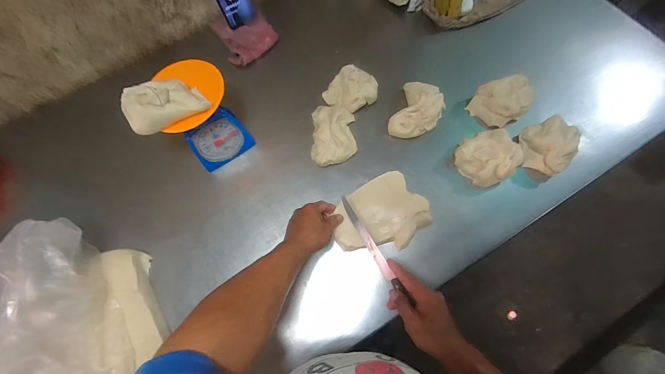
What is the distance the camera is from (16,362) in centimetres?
43.2

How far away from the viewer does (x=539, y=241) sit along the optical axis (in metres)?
1.266

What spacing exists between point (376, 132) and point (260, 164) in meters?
0.277

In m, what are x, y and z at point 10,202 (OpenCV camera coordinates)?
(-0.772, 0.037, 0.701)

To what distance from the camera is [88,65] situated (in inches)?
29.57

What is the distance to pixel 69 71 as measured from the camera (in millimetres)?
739

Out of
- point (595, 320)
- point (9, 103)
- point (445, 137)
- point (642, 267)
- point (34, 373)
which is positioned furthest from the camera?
point (642, 267)

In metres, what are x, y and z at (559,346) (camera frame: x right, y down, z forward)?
(0.920, 0.646, 1.181)

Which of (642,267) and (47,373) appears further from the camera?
(642,267)

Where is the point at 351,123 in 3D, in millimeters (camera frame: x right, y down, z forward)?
(43, -149, 683)

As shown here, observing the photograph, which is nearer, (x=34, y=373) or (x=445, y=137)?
(x=34, y=373)

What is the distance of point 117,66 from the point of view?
78.9 cm

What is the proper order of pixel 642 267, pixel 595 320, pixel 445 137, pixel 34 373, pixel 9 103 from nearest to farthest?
pixel 34 373, pixel 445 137, pixel 9 103, pixel 595 320, pixel 642 267

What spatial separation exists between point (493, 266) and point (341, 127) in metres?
1.137

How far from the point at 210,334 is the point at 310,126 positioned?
510 mm

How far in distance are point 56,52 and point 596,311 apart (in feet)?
6.264

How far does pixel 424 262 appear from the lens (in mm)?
573

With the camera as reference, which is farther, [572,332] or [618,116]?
[572,332]

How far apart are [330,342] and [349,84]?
0.535 m

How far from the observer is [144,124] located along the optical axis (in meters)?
0.503

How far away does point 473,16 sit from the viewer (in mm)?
769

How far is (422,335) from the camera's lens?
1.390 feet

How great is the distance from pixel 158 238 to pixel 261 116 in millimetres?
360
